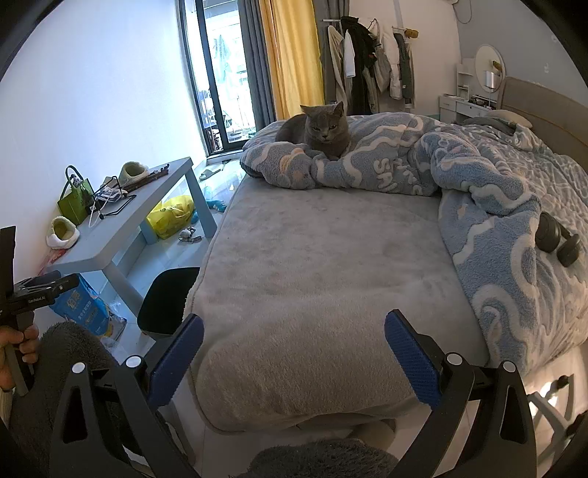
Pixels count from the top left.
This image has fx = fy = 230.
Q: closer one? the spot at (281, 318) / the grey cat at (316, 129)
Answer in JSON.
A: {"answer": "spot at (281, 318)"}
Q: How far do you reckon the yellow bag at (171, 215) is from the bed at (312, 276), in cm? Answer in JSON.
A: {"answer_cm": 125.1}
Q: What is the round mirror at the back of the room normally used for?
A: Looking at your reflection
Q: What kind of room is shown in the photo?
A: Bedroom
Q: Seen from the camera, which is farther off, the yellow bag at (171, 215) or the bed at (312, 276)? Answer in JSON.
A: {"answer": "yellow bag"}
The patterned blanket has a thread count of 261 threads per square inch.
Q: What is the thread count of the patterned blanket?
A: The patterned blanket has a thread count of 261 threads per square inch.
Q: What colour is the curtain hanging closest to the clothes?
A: Grey
